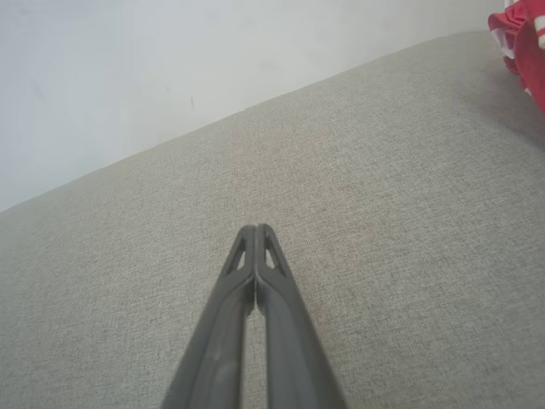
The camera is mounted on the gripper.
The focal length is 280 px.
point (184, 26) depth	0.513 metres
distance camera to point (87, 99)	0.564 metres
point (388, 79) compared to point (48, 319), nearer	point (48, 319)
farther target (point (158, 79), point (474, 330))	point (158, 79)
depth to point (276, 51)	0.548 metres
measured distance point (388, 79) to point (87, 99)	0.561 metres
